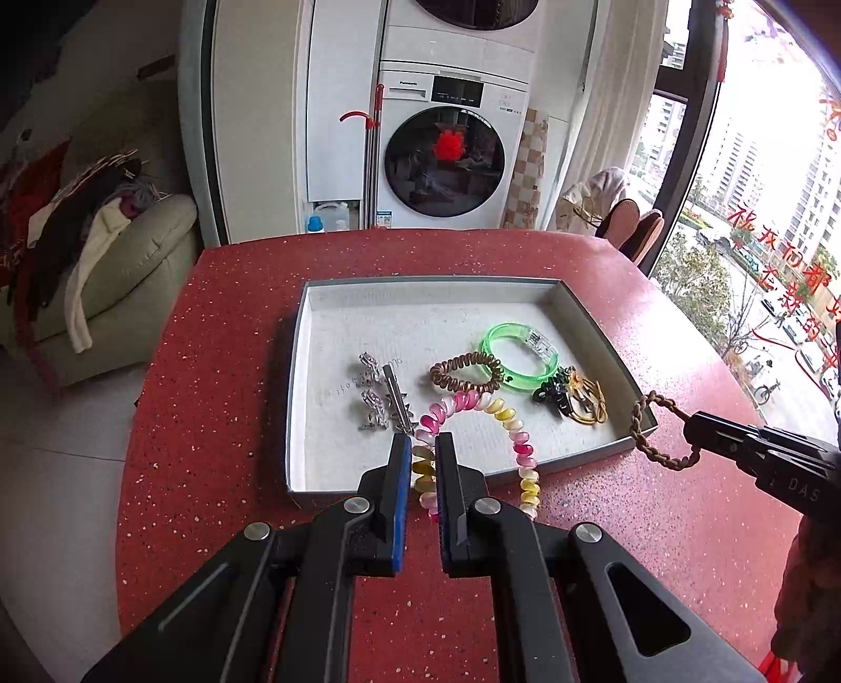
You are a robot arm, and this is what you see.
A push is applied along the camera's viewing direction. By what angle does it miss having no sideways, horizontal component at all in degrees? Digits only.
46
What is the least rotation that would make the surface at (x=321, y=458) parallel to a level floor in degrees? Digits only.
1
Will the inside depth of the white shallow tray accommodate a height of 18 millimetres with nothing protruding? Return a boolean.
true
